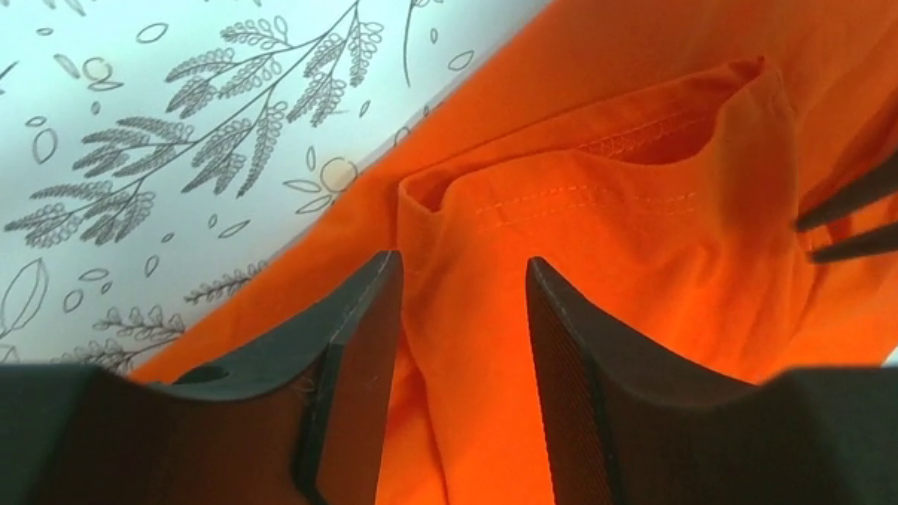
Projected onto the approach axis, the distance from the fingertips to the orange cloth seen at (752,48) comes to 3 inches.
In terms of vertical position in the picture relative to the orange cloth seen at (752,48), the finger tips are further down.
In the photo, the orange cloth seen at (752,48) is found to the right of the gripper.
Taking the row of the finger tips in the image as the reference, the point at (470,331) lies below it.
